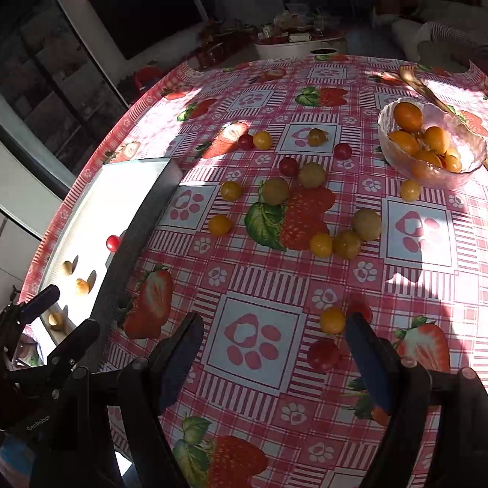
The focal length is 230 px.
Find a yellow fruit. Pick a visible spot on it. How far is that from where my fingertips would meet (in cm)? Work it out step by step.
Where the fingertips would meet: pixel (275, 320), depth ~ 12.9 cm
Yellow fruit: pixel (332, 319), depth ~ 15.1 cm
Forward = object depth - fingertip depth = 15.1 - 12.9 = 2.2 cm
Right of the fingertips ~ 4.0 cm
Down from the fingertips ~ 0.7 cm
Total distance = sqrt(forward**2 + right**2 + down**2) = sqrt(2.2**2 + 4.0**2 + 0.7**2) = 4.6 cm
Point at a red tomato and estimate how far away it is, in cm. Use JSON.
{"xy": [323, 354], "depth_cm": 14.2}
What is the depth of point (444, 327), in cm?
14.0
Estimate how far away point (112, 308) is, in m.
0.21
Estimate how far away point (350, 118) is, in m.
0.26
